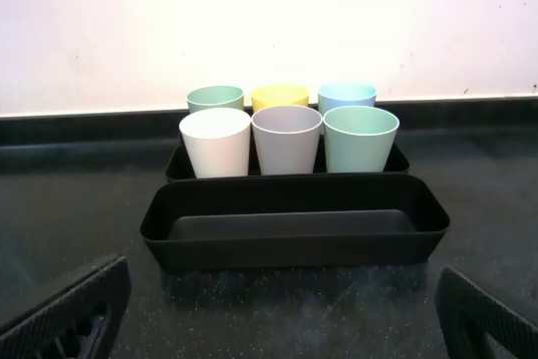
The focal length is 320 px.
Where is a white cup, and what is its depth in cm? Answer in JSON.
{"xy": [216, 128], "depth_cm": 39.5}
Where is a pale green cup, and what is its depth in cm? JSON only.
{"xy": [363, 126], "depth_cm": 40.1}
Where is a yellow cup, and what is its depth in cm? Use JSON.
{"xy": [294, 91], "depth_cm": 49.7}
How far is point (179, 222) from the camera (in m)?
0.359
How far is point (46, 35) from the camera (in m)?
0.487
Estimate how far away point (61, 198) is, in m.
0.411
